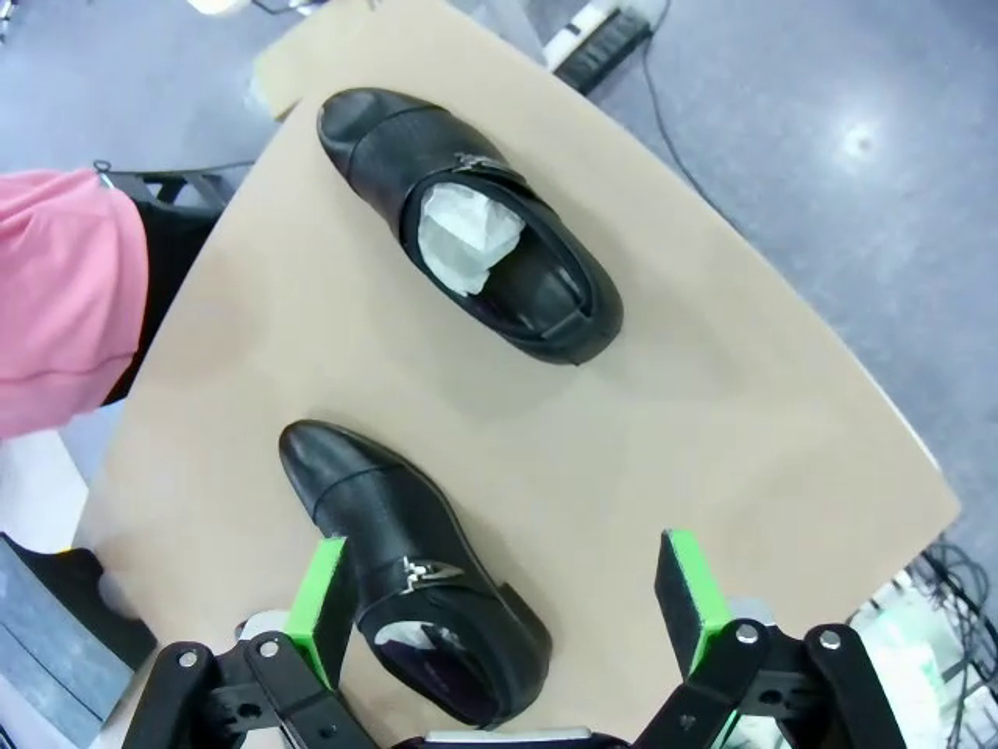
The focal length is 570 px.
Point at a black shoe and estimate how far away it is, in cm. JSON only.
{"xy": [549, 297], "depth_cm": 32.6}
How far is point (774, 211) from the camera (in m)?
1.07
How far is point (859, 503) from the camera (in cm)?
33.1
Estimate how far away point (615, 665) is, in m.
0.40
